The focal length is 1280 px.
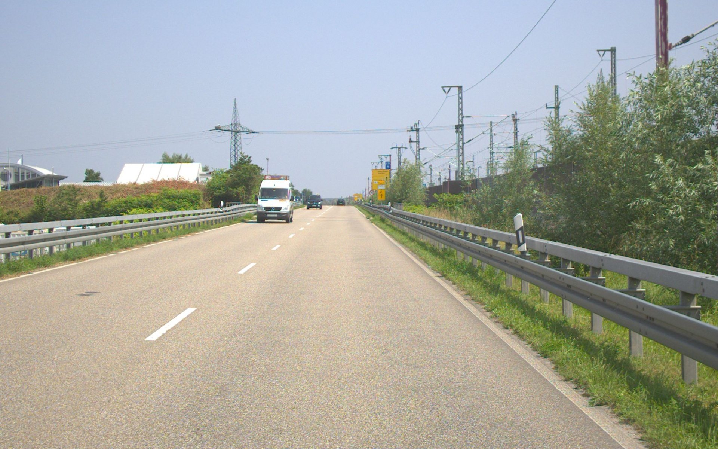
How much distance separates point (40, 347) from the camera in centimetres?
1259

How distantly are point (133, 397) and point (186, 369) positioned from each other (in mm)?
1545

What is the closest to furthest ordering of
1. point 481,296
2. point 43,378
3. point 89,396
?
point 89,396 → point 43,378 → point 481,296

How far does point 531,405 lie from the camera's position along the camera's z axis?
939 cm

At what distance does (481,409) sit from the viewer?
9.27m

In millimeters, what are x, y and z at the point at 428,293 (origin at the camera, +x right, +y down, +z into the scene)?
(1143, 1155, 20324)

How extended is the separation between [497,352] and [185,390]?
3.85 m

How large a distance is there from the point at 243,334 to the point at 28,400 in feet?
15.6

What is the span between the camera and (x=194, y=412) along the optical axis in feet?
29.3

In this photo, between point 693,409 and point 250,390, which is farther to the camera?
point 250,390

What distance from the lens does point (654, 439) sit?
7.90m

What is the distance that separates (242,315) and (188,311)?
0.89 metres

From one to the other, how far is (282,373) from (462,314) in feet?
19.8

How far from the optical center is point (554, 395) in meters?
9.93

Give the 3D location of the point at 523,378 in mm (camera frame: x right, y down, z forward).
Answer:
(1416, 1333, 10850)

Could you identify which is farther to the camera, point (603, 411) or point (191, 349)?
point (191, 349)

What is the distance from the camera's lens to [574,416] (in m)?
9.01

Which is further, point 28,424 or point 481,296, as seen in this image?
point 481,296

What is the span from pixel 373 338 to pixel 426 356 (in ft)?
5.32

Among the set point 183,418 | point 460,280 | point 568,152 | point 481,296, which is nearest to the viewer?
point 183,418

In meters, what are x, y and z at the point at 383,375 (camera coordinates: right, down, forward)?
(0.23, 1.33, 10.99)

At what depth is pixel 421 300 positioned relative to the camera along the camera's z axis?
18954 millimetres

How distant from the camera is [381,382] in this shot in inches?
412
